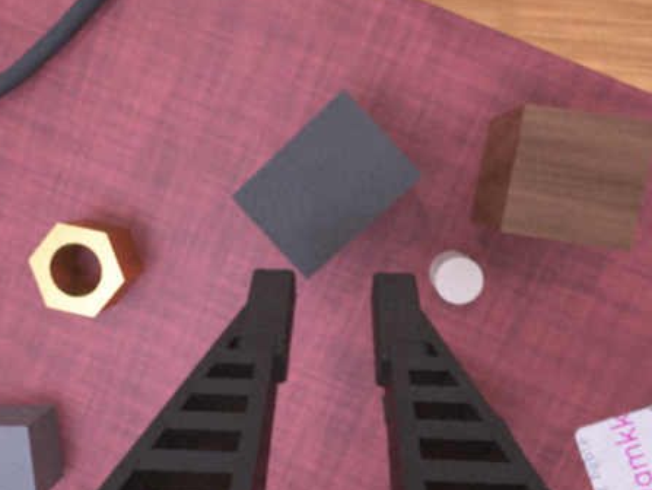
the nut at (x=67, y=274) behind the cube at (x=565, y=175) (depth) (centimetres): 4.9
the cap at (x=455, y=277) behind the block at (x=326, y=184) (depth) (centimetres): 2.3
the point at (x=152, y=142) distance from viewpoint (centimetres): 17.5
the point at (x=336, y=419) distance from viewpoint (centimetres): 18.7
